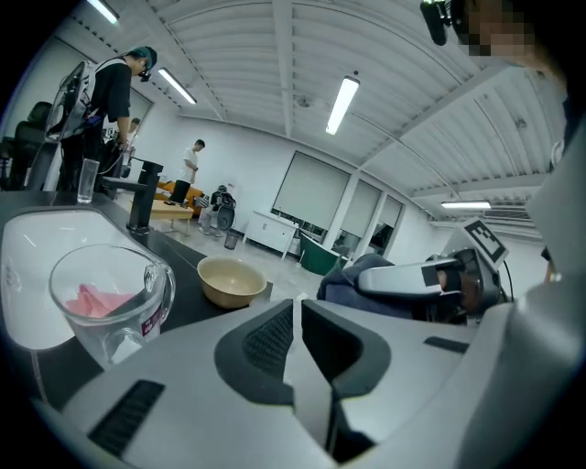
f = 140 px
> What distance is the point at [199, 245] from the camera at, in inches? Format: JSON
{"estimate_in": 75.2}
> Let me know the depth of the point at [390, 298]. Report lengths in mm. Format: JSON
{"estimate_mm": 103}
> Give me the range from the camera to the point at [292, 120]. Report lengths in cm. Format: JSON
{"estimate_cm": 249.7}
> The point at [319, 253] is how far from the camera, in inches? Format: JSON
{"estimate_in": 108.7}
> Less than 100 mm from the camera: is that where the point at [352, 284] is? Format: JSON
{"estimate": false}
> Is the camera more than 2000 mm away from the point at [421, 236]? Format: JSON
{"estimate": true}
